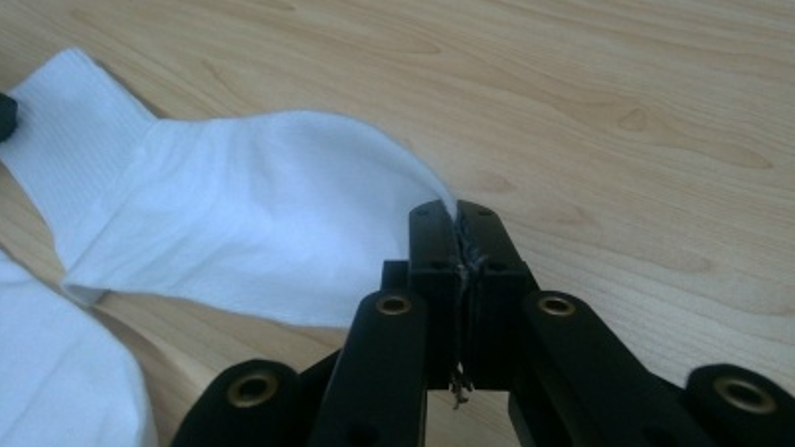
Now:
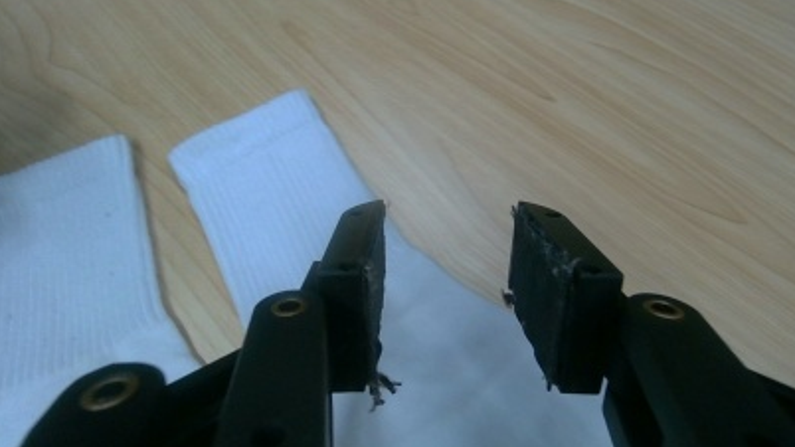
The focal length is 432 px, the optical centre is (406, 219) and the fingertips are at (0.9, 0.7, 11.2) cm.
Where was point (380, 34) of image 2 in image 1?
out of view
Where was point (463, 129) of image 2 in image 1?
[223, 48]
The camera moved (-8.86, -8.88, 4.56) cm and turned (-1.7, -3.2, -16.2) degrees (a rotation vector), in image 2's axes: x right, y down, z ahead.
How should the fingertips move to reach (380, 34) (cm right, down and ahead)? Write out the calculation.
In image 1: out of view, so can't triangulate
Depth by eye: about 23.6 cm
Right of the camera = (x - centre x) * depth / focal length = (380 - 406) * 23.6 / 432 = -1.4 cm
Down from the camera = (y - centre y) * depth / focal length = (34 - 219) * 23.6 / 432 = -10.1 cm
Offset = (right, down, depth) - fingertips = (-1.4, -10.1, 23.6) - (0.9, 0.7, 11.2) = (-2.3, -10.8, 12.4) cm
If I closed now, would that point be between the fingertips? no
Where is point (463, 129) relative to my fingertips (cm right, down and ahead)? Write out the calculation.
In image 1: (223, 48)
Lens distortion: small
With the camera's turn undone = (223, 48) rotated by (1.7, 3.2, 16.2) degrees = (304, -4)
Disparity in x = 304 - 463 = -159 px
Pixels from centre = 304 - 406 = -102 px
Depth = (focal length * move right - pixels from centre * move ahead) / disparity = (432 * (-8.86) - (-102) * 4.56) / (-159) = (-3827.52 - (-465.12)) / (-159) = -3362.4 / (-159) = 21.1 cm
Right of the camera = (x - centre x) * depth / focal length = (463 - 406) * 21.1 / 432 = 2.8 cm
Down from the camera = (y - centre y) * depth / focal length = (129 - 219) * 21.1 / 432 = -4.4 cm
Offset = (right, down, depth) - fingertips = (2.8, -4.4, 21.1) - (0.9, 0.7, 11.2) = (1.9, -5.1, 9.9) cm
If I closed now, would that point be between the fingertips? no
